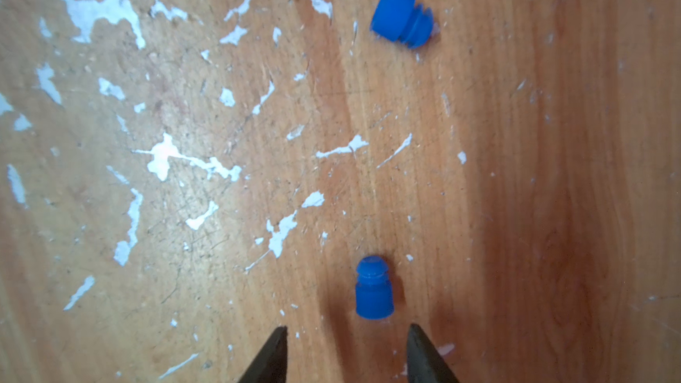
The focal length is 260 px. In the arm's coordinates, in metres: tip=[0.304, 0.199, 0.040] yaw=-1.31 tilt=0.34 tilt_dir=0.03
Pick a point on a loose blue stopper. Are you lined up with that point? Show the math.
Loose blue stopper: pixel (374, 288)
Going straight down, the gripper lands at: (345, 299)
Offset right in the image ≈ 0.011 m
Offset up in the image ≈ 0.010 m
Image right, in the arm's axes = (cos(yaw), sin(yaw)) = (cos(-1.31), sin(-1.31)) = (0.258, -0.966)
Image up, in the arm's axes = (-sin(yaw), cos(yaw)) = (0.966, 0.258)
Move = offset right · image right + offset up · image up = 0.011 · (0.258, -0.966) + 0.010 · (0.966, 0.258) = (0.012, -0.008) m
New position = tip + move = (0.304, 0.199) + (0.012, -0.008) = (0.316, 0.191) m
Length of the move = √(0.012² + (-0.008)²) = 0.014 m
Lined up (within 0.02 m)? 0.014 < 0.02, so yes
